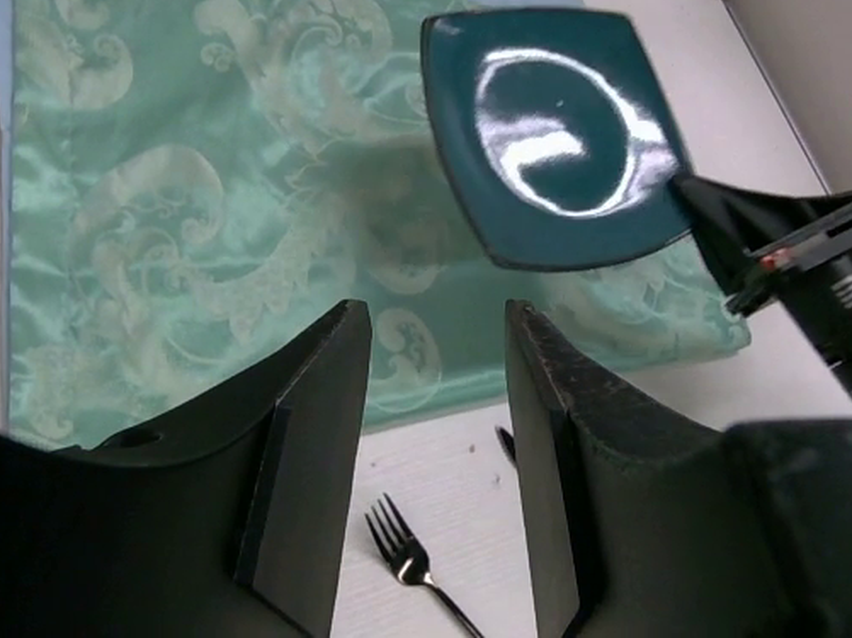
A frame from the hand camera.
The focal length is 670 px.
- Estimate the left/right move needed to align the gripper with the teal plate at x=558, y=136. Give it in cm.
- Right 7.0 cm
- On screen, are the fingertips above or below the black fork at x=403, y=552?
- Above
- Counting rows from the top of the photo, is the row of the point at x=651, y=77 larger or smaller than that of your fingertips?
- Smaller
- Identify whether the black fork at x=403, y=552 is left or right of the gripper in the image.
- Left
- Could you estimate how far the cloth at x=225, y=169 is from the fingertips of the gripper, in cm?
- 33.2 cm
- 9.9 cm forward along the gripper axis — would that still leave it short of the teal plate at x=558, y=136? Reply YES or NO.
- YES
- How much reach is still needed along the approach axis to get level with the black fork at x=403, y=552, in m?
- 0.021 m
